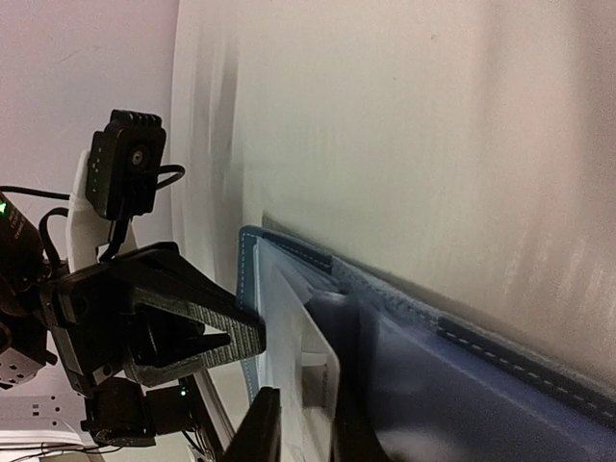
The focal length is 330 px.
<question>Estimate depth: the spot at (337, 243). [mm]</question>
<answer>97 millimetres or so.</answer>
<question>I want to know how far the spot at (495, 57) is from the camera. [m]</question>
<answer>Around 0.05 metres.</answer>
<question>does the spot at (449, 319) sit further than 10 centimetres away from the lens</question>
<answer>No</answer>
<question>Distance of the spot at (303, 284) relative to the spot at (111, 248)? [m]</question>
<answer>roughly 0.13 metres</answer>
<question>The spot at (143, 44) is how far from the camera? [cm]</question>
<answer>Its depth is about 38 centimetres.</answer>
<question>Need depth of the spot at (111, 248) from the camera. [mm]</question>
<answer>Depth: 168 millimetres.</answer>
